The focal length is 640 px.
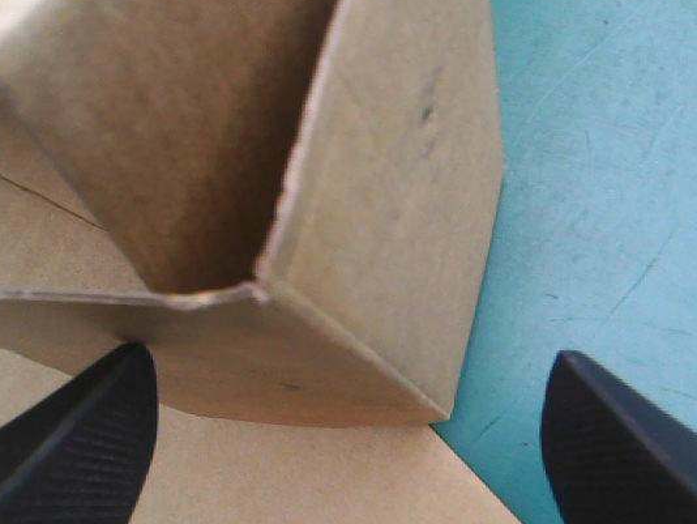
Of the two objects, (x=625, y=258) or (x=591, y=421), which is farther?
(x=625, y=258)

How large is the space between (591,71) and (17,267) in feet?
0.922

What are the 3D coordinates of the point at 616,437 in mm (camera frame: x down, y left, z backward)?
(25, -39, -96)

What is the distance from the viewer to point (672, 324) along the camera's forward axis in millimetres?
241

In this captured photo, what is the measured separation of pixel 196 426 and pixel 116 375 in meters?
0.181

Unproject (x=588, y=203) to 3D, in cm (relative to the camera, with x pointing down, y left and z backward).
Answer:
(-2.4, -9.6, -25.9)

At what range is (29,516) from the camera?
7.8 cm

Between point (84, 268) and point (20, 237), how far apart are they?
4.2cm

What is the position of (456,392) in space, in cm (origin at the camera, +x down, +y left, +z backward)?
(5.0, -4.2, -25.5)

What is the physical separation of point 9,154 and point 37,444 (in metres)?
0.297

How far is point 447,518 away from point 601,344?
0.086m

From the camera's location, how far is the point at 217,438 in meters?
0.273

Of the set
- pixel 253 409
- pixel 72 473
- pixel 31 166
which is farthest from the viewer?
pixel 31 166

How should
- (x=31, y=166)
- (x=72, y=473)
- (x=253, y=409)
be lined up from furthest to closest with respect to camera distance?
(x=31, y=166), (x=253, y=409), (x=72, y=473)

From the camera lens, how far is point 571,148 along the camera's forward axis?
0.872ft

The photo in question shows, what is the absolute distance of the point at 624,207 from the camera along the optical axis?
25.5cm

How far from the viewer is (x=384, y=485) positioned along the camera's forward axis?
0.252 m

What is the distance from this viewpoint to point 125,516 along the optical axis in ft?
0.364

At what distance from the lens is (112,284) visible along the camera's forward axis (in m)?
0.302

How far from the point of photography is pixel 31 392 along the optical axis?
11.76 inches

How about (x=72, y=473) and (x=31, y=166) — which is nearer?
(x=72, y=473)

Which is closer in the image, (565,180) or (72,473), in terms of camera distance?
(72,473)

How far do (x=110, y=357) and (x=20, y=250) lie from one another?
9.53 inches
